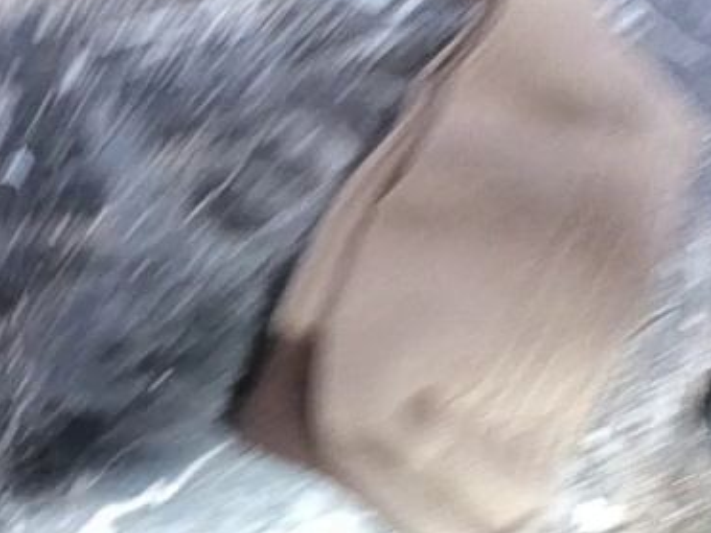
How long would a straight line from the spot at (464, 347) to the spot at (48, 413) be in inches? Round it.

4 inches

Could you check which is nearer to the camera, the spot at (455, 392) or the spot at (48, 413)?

The spot at (48, 413)

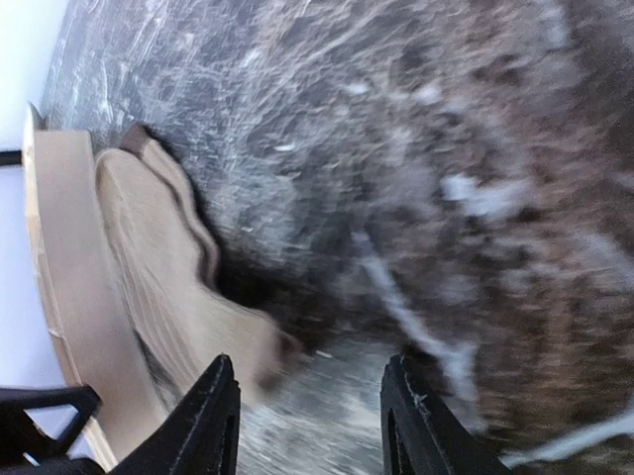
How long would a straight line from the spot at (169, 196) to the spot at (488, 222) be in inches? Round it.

5 inches

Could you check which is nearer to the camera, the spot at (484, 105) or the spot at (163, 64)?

The spot at (484, 105)

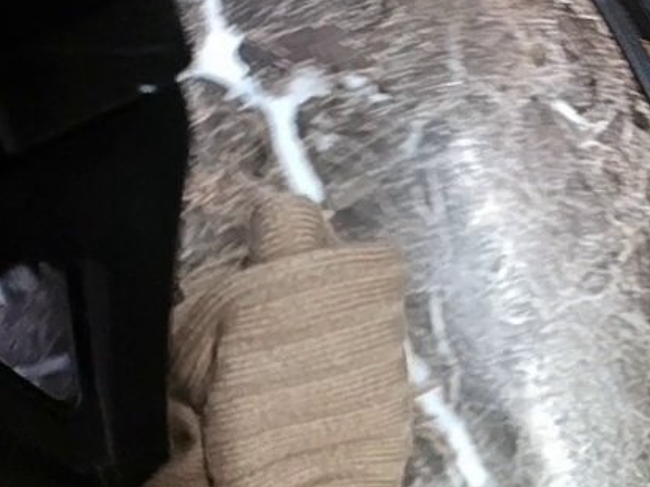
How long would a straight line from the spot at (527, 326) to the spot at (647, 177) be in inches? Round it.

2 inches

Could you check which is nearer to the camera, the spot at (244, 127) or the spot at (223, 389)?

The spot at (223, 389)

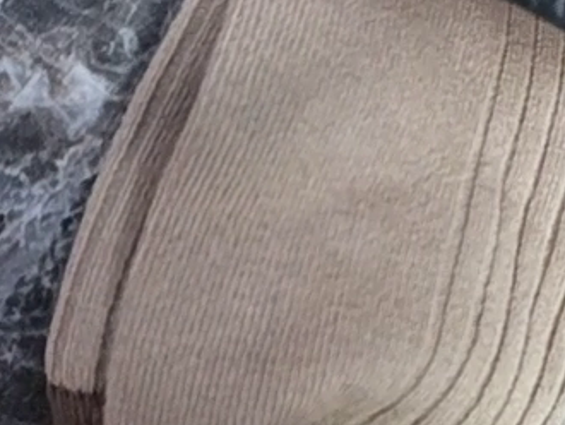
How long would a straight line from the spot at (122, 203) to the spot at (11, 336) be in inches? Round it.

1 inch

